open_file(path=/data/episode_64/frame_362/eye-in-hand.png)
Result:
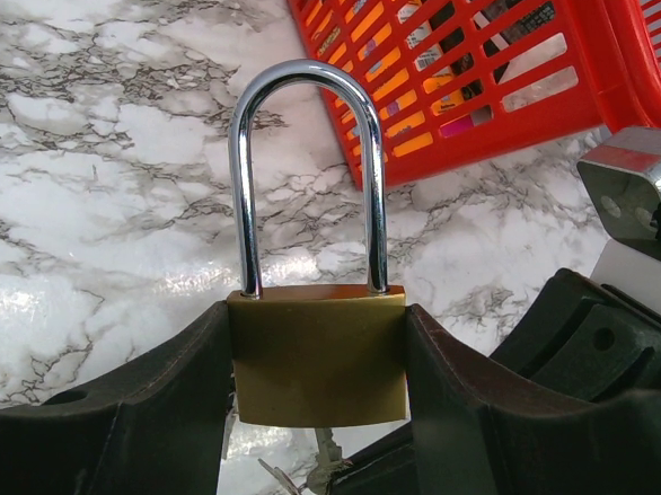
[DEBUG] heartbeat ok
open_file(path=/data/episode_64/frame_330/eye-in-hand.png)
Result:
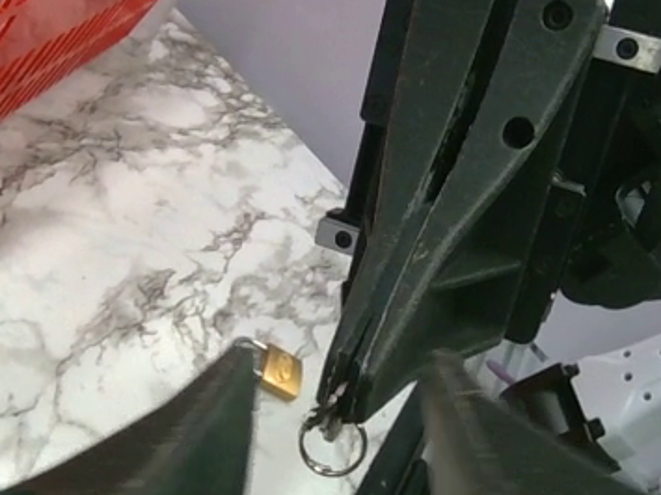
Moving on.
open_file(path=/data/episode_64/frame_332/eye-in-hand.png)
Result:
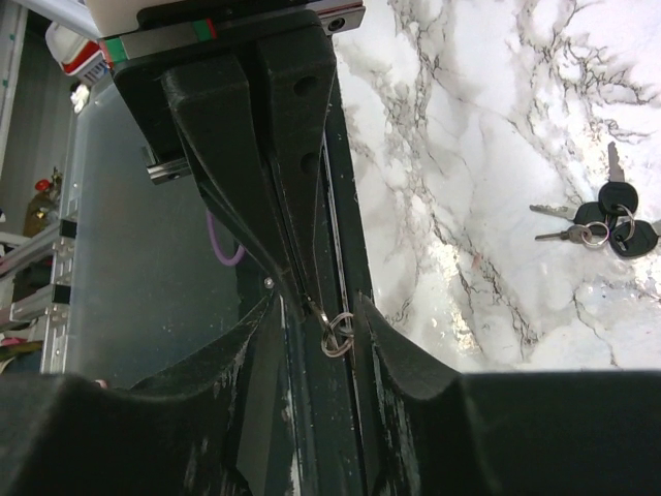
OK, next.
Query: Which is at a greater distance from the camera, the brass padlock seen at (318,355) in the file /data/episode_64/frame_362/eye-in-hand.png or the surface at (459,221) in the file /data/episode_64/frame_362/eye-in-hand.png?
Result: Probably the surface at (459,221) in the file /data/episode_64/frame_362/eye-in-hand.png.
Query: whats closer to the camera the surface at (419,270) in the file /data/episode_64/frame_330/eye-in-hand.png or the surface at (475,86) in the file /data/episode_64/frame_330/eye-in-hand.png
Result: Going with the surface at (419,270) in the file /data/episode_64/frame_330/eye-in-hand.png.
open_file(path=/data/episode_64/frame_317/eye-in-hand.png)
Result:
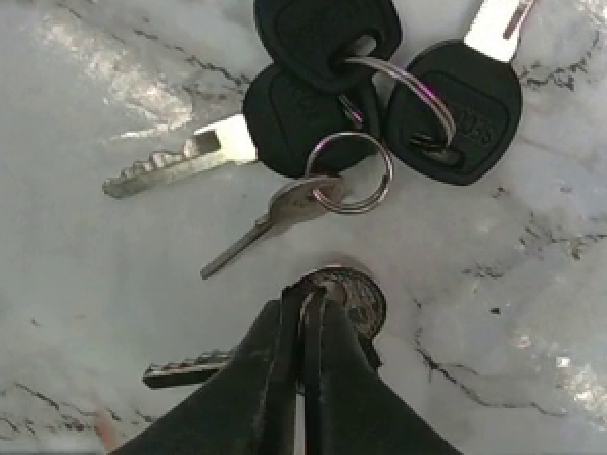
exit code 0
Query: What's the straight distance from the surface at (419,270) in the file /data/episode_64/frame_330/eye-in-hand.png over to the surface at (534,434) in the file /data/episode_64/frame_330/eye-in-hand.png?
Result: Around 2.9 in.
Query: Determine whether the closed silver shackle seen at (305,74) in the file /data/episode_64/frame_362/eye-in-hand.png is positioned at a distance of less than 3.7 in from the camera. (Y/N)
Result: N
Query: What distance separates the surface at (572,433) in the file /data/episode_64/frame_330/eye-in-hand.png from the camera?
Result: It's 19.0 in away.
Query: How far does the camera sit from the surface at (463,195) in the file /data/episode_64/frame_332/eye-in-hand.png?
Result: 12.8 in, roughly.
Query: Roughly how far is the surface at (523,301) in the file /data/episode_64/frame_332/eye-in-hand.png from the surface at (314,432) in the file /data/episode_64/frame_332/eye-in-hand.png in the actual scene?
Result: 8.2 in
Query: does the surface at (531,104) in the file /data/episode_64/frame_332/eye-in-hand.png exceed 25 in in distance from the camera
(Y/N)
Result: N
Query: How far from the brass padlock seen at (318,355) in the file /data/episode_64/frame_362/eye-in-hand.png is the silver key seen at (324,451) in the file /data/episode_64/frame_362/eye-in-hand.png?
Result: Close to 1.8 in.
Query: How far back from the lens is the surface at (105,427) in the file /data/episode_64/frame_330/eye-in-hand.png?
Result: 16.7 in.
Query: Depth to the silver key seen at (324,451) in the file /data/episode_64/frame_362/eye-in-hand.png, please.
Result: About 6.3 in.
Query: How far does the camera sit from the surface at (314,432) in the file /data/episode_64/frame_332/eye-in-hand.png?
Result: I'd estimate 14.0 in.
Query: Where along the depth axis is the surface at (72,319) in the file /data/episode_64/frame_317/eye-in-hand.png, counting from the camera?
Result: About 6.5 in.
